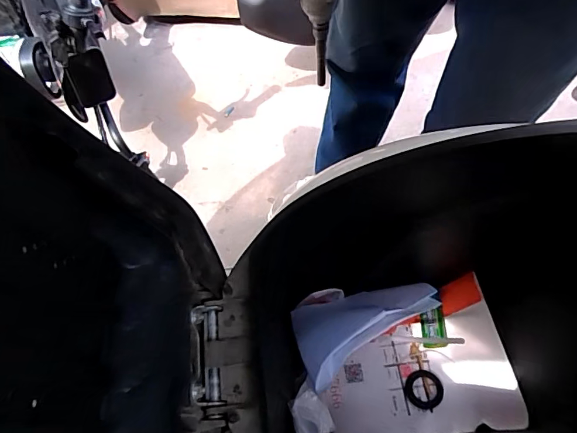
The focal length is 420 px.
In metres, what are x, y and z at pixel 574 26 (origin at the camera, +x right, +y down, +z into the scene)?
(0.302, -0.200, 0.457)

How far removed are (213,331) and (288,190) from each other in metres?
0.719

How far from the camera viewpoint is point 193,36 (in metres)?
1.407

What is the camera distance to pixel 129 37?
4.598ft

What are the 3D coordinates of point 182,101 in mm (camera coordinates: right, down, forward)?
(-324, -351, 1272)

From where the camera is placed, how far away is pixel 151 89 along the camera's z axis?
1.302 meters

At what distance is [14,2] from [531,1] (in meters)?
1.141

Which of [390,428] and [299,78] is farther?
[299,78]

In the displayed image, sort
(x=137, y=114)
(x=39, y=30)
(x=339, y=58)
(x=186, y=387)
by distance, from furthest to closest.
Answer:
(x=137, y=114) > (x=39, y=30) > (x=339, y=58) > (x=186, y=387)

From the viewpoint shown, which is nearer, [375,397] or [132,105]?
[375,397]

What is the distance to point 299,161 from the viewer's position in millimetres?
1161

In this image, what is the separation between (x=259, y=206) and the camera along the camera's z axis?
43.60 inches

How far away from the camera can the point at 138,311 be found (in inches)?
14.32

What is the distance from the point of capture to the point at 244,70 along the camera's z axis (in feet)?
4.397

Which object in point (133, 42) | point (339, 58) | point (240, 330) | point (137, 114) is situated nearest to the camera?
point (240, 330)

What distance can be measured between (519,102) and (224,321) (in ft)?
1.435

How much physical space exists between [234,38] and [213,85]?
21.3 centimetres

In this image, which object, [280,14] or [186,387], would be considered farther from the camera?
[280,14]

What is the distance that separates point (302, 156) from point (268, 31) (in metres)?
0.340

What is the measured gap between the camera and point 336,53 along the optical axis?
28.76 inches

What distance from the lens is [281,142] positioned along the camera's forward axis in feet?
3.936

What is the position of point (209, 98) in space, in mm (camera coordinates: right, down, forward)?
(-241, -359, 1269)

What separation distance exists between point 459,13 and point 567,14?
0.465ft
